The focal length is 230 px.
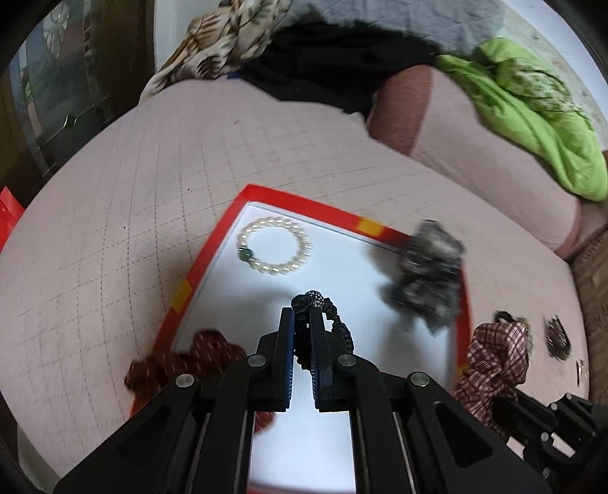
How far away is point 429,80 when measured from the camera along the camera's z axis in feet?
1.13

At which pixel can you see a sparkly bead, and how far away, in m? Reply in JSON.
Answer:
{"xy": [315, 296], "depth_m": 0.132}

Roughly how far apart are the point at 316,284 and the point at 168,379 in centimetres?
14.5

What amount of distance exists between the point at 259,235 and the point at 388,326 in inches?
5.95

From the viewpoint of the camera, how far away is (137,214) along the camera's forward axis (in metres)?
0.22

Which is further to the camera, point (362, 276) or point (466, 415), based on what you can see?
point (362, 276)

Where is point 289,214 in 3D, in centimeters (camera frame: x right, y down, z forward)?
(-1.4, -4.1, 24.4)

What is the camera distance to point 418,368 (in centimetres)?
18.0

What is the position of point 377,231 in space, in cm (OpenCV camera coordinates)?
(8.0, -2.4, 24.0)

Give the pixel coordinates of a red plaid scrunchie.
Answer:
(494, 365)

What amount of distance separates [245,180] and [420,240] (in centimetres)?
21.2

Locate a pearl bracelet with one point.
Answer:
[274, 245]

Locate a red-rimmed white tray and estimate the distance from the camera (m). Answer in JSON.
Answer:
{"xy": [213, 243], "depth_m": 0.191}

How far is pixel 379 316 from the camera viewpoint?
20.3cm

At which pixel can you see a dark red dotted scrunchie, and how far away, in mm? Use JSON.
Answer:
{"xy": [198, 361], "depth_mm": 121}

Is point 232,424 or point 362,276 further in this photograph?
point 362,276

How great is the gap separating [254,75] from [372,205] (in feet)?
1.46

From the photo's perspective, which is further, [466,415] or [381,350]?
[381,350]

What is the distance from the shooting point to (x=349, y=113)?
0.45 meters

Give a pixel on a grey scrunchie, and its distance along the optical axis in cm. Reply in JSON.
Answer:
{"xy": [428, 274], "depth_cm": 19.2}

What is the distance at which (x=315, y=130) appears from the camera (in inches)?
14.57

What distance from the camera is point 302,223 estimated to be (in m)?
0.24

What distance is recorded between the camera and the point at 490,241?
321mm
